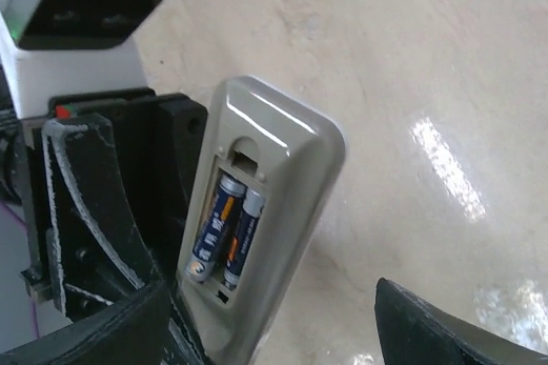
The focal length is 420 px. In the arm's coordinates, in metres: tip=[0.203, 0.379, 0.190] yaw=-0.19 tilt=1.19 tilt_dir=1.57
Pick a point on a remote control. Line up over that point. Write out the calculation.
Remote control: pixel (266, 190)
Going straight down, the gripper lands at: (270, 288)
Offset right in the picture ≈ 0.011 m
Offset up in the picture ≈ 0.026 m
Picture right, in the arm's axes = (cos(yaw), sin(yaw)) = (cos(-0.19), sin(-0.19)) = (0.982, -0.189)
Picture up, in the arm's axes = (-sin(yaw), cos(yaw)) = (0.189, 0.982)
Move = offset right * picture right + offset up * picture up = 0.011 * (0.982, -0.189) + 0.026 * (0.189, 0.982) = (0.016, 0.023) m
New position = tip + move = (0.203, 0.379) + (0.016, 0.023) = (0.219, 0.402) m
Length of the move = sqrt(0.016^2 + 0.023^2) = 0.028 m
Lined up to begin with (within 0.02 m)? 0.028 >= 0.02, so no
